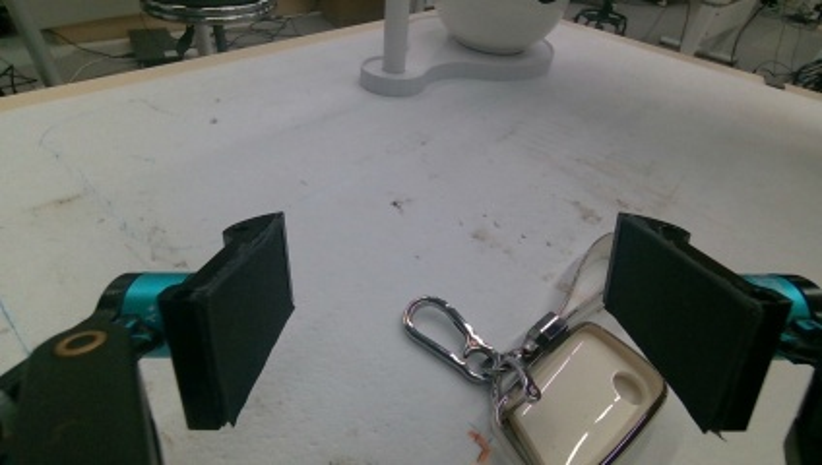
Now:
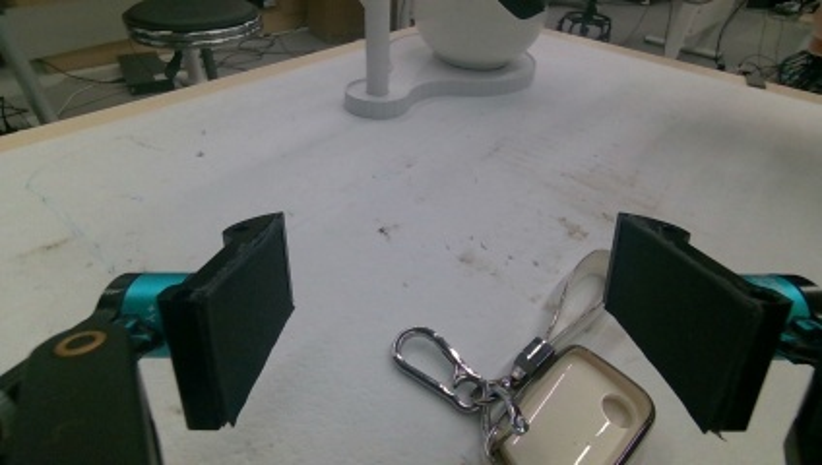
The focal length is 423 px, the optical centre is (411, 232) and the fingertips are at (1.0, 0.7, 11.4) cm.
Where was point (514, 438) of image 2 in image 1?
[525, 408]
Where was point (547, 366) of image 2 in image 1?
[559, 341]
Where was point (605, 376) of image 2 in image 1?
[617, 354]
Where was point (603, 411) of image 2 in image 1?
[614, 387]
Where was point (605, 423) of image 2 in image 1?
[616, 398]
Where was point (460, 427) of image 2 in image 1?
[470, 396]
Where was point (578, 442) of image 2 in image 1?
[589, 415]
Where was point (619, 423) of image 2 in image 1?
[630, 399]
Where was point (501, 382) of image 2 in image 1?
[512, 354]
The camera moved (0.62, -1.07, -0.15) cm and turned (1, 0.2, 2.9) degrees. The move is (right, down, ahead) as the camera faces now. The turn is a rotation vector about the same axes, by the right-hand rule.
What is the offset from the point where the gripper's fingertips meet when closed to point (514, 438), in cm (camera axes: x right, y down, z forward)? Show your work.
In image 1: (525, 408)
Lens distortion: small
Corrected for the turn = (525, 408) rotated by (-1, -0.2, -2.9) degrees = (533, 411)
Shift in y = 411 - 438 = -27 px
Pixels from centre = 411 - 232 = 179 px
Depth = (focal length * move down - pixels from centre * move ahead) / shift = (423 * (-1.07) - 179 * (-0.15)) / (-27) = (-452.61 - (-26.85)) / (-27) = -425.76 / (-27) = 15.8 cm
Right of the camera = (x - centre x) * depth / focal length = (514 - 411) * 15.8 / 423 = 3.8 cm
Down from the camera = (y - centre y) * depth / focal length = (438 - 232) * 15.8 / 423 = 7.7 cm
Offset = (right, down, depth) - fingertips = (3.8, 7.7, 15.8) - (1.0, 0.7, 11.4) = (2.8, 7.0, 4.4) cm
Would the fingertips close on that exact spot? no
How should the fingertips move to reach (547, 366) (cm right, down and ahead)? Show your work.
In image 1: (559, 341)
Lens distortion: small
Corrected for the turn = (559, 341) rotated by (-1, -0.2, -2.9) degrees = (564, 341)
Shift in y = 341 - 366 = -25 px
Pixels from centre = 341 - 232 = 109 px
Depth = (focal length * move down - pixels from centre * move ahead) / shift = (423 * (-1.07) - 109 * (-0.15)) / (-25) = (-452.61 - (-16.35)) / (-25) = -436.26 / (-25) = 17.5 cm
Right of the camera = (x - centre x) * depth / focal length = (547 - 411) * 17.5 / 423 = 5.6 cm
Down from the camera = (y - centre y) * depth / focal length = (366 - 232) * 17.5 / 423 = 5.5 cm
Offset = (right, down, depth) - fingertips = (5.6, 5.5, 17.5) - (1.0, 0.7, 11.4) = (4.6, 4.8, 6.1) cm
Would the fingertips close on that exact spot? no
